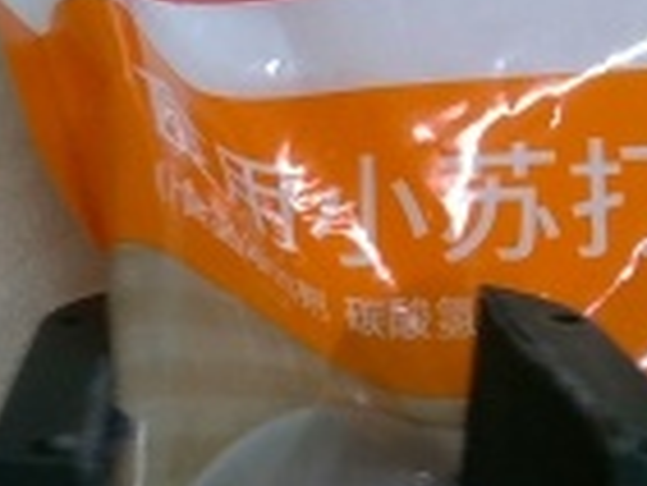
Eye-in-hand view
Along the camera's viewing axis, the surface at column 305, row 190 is 101mm out.
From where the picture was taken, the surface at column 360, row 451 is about 95mm away.
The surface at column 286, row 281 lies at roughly 97mm from the camera.
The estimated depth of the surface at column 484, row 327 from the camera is 92mm.
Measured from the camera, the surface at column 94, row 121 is 94mm away.
